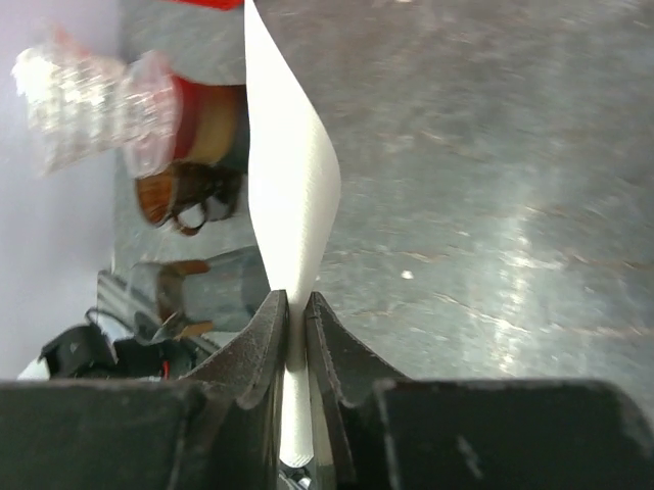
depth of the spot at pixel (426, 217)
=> 32.0 centimeters
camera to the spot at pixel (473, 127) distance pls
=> 29.3 centimeters
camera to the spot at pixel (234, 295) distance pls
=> 39.6 centimeters
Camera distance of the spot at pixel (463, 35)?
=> 29.5 centimeters
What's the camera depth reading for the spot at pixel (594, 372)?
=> 24.9 centimeters
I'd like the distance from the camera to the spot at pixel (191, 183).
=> 45.3 centimeters
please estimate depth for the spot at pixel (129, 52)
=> 69.8 centimeters
